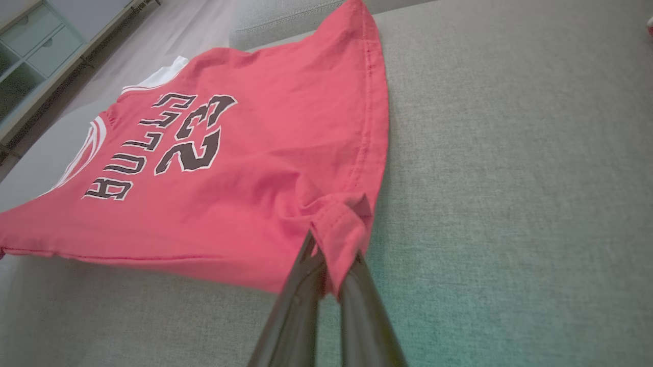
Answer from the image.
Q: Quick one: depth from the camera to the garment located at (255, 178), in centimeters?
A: The camera is 16.7 cm from the garment located at (255, 178).
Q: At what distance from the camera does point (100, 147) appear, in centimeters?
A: Roughly 29.1 cm from the viewpoint.
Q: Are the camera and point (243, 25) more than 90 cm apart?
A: no
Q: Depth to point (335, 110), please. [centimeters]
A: Estimated at 19.6 cm.
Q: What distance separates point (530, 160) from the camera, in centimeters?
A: Around 14.9 cm.
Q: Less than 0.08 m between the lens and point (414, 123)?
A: no
